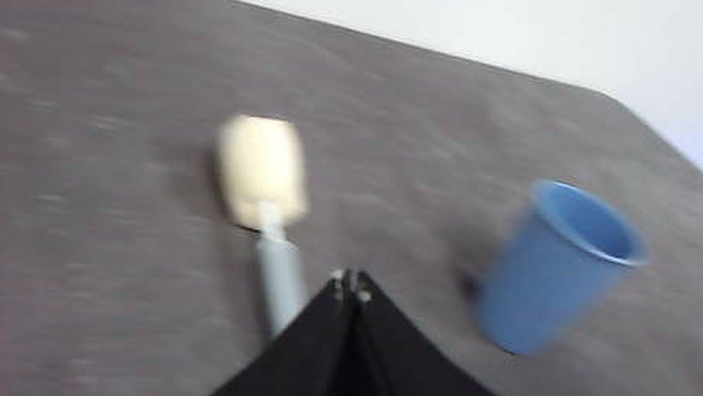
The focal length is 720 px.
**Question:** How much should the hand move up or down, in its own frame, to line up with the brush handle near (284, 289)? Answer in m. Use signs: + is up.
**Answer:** -0.154

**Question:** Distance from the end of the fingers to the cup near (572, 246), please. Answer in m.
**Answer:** 0.361

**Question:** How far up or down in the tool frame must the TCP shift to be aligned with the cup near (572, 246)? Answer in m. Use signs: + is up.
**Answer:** -0.147

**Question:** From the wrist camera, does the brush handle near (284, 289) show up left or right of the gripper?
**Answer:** left

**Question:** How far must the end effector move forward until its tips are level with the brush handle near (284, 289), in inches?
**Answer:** 10.1

